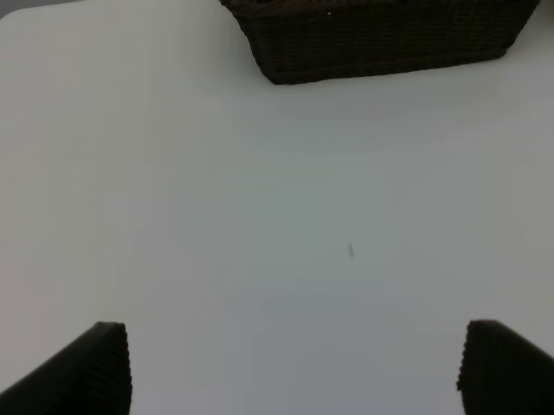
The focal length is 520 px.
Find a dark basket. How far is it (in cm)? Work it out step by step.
Pixel: (381, 39)
Endpoints: (248, 42), (513, 42)
Size in the image = 513 − 248 = 265 px
True size ≈ 24.0 cm
Distance from the camera = focal length × true size / size in the image = 520 × 24.0 / 265 = 47.1 cm
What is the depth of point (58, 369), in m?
0.089
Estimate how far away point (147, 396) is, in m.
0.346
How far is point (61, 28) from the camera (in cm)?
57.6
